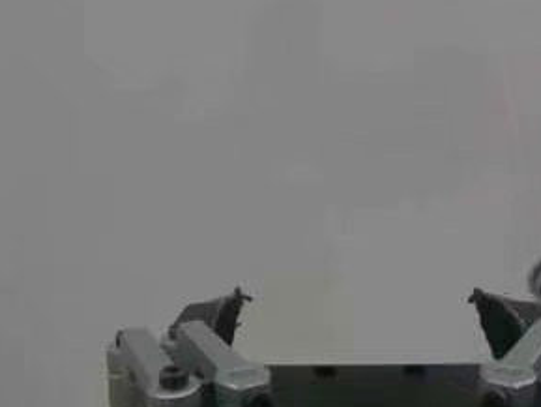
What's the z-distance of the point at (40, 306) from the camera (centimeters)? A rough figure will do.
69 cm
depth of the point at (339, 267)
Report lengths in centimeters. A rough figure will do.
68 cm
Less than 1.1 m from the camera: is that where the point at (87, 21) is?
yes
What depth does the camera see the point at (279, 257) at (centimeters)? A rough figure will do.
68 cm
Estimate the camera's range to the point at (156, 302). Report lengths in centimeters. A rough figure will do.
69 cm
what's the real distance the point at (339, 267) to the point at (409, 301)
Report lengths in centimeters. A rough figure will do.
9 cm
